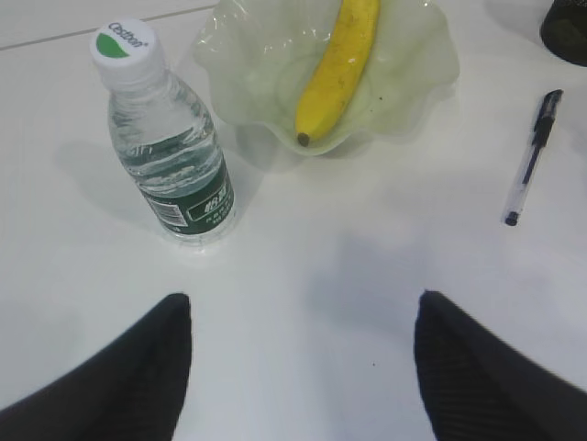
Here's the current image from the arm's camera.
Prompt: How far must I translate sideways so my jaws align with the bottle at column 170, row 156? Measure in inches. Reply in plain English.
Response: For the fingers to line up with the bottle at column 170, row 156, the hand should shift 3 in to the left.

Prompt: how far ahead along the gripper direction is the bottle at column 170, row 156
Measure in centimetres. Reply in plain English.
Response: The axial distance from the jaws to the bottle at column 170, row 156 is 14 cm.

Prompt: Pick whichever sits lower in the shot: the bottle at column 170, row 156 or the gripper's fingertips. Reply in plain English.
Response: The gripper's fingertips are lower in the shot.

